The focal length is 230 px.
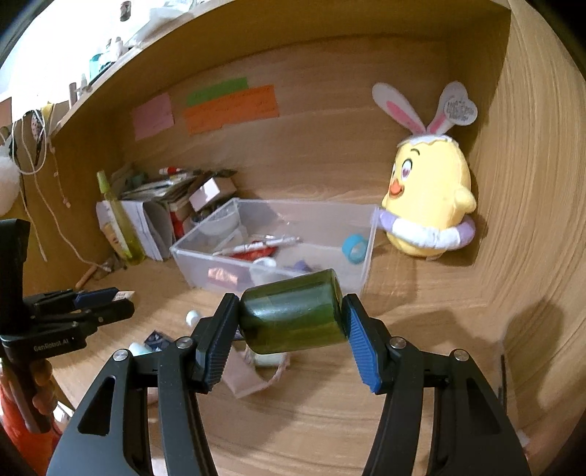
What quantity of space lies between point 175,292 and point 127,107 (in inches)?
19.52

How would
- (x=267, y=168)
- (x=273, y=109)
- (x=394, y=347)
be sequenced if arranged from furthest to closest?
1. (x=267, y=168)
2. (x=273, y=109)
3. (x=394, y=347)

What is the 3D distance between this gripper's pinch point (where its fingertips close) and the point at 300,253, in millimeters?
238

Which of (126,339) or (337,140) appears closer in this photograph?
(126,339)

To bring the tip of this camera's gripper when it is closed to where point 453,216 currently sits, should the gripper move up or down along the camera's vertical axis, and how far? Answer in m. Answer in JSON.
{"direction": "up", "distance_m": 0.069}

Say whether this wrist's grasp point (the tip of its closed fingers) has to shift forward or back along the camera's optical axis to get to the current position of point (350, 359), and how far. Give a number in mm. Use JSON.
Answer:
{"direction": "forward", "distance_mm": 73}

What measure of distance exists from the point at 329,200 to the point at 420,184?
0.21 m

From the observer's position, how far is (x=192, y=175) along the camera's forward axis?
438 mm

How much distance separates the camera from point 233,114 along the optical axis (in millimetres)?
378

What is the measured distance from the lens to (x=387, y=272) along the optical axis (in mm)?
297

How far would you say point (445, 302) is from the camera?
0.23 m

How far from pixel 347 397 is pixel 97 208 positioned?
24.47 inches

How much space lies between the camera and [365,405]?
0.16 m

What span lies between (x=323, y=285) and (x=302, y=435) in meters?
0.15

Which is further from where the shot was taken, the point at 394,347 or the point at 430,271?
the point at 430,271

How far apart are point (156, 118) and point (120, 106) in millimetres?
124

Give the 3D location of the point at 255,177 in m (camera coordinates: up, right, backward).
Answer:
(0.135, -0.068, -0.444)

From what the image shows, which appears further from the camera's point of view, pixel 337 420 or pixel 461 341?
pixel 461 341

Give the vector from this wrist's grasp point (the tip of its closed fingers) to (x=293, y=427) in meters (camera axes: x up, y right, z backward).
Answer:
(-0.125, 0.003, -0.021)

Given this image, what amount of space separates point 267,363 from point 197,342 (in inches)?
5.98

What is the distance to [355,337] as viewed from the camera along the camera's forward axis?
0.09m

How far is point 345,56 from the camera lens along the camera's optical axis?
27.3 cm

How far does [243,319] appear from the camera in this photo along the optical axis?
0.11m

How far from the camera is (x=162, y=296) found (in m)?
0.32

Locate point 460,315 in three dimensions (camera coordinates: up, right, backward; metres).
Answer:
(-0.087, 0.208, -0.206)

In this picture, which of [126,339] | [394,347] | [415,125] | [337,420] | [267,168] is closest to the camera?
[394,347]

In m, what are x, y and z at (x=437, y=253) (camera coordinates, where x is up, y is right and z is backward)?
(-0.014, 0.210, -0.270)
